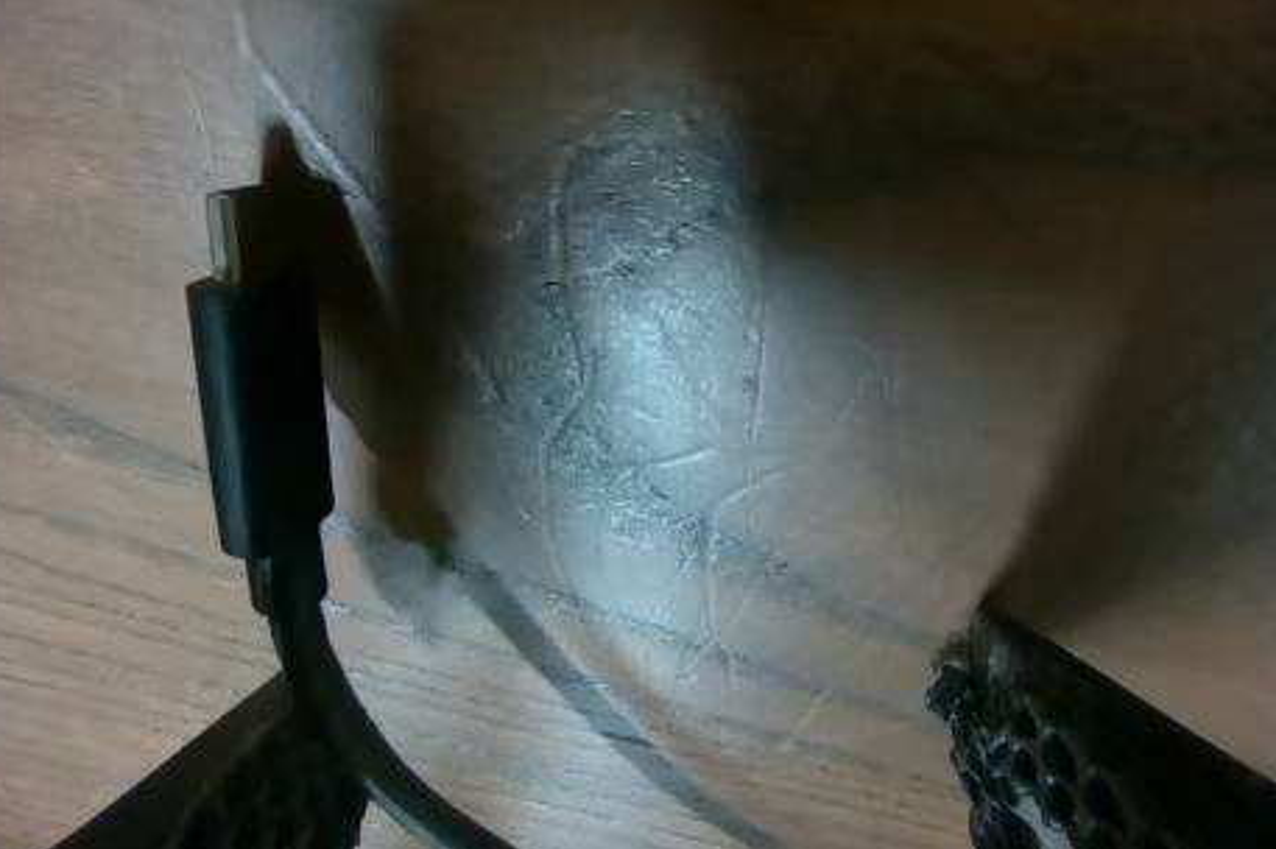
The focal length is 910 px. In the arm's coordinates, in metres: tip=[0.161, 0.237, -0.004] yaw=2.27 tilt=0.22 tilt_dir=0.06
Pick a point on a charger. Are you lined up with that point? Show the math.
Charger: at (263, 417)
Going straight down, the gripper lands at: (634, 633)
Offset right in the image ≈ -0.028 m
Offset up in the image ≈ 0.040 m
Image right, in the arm's axes = (cos(yaw), sin(yaw)) = (cos(2.27), sin(2.27)) = (-0.644, 0.765)
Image up, in the arm's axes = (-sin(yaw), cos(yaw)) = (-0.765, -0.644)
Move = offset right × image right + offset up × image up = -0.028 × (-0.644, 0.765) + 0.040 × (-0.765, -0.644) = (-0.013, -0.047) m
New position = tip + move = (0.161, 0.237) + (-0.013, -0.047) = (0.148, 0.190) m
Distance to move = √((-0.013)² + (-0.047)²) = 0.049 m
Lined up (within 0.02 m)? 0.049 ≥ 0.02, so no
